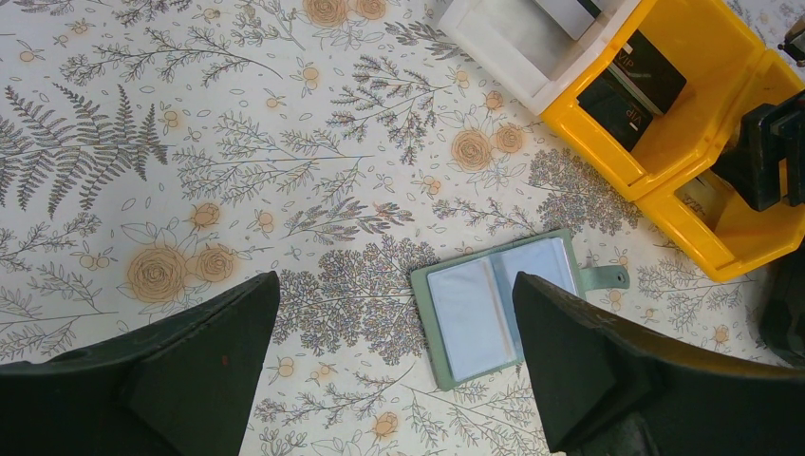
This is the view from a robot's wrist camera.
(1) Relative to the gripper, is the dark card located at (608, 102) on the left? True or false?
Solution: False
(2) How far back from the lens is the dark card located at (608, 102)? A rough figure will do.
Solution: About 41 centimeters
